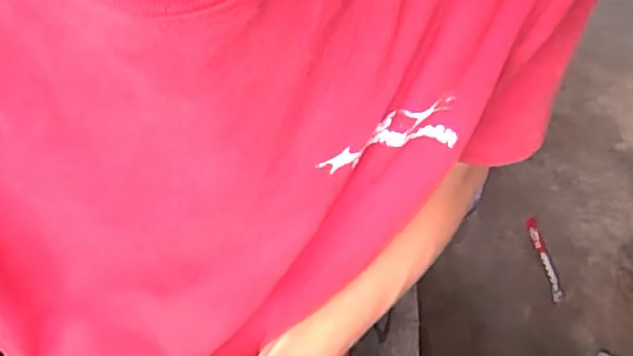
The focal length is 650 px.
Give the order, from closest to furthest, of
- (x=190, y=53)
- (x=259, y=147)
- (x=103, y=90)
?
(x=190, y=53) → (x=103, y=90) → (x=259, y=147)

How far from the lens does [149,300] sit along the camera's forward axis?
39.8cm

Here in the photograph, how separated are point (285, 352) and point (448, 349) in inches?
33.54

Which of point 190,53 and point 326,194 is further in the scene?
point 326,194

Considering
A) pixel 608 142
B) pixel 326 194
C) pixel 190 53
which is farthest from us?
pixel 608 142

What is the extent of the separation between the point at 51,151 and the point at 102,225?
0.056 m

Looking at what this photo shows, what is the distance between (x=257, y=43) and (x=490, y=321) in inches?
42.08

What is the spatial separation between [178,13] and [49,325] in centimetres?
28.7

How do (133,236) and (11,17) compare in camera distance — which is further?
(133,236)

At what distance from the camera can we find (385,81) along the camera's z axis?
0.914 feet

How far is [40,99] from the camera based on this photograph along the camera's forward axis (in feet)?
0.818

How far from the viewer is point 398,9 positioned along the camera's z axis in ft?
0.849

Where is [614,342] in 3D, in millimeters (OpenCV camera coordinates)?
(540, 297, 1180)

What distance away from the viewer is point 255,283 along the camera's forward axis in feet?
1.196

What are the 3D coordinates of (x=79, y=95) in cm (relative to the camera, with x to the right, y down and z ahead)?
(-9.0, -3.1, 24.8)

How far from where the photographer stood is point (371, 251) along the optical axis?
375mm

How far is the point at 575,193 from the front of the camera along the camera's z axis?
4.281ft

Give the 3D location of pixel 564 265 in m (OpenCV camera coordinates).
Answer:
(0.470, 0.166, 1.237)

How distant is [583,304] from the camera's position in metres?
1.218

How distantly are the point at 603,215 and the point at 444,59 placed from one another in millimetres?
1134

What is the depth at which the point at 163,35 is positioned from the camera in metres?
0.214

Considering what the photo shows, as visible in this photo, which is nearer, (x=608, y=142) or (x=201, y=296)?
(x=201, y=296)

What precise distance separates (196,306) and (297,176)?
0.139 meters
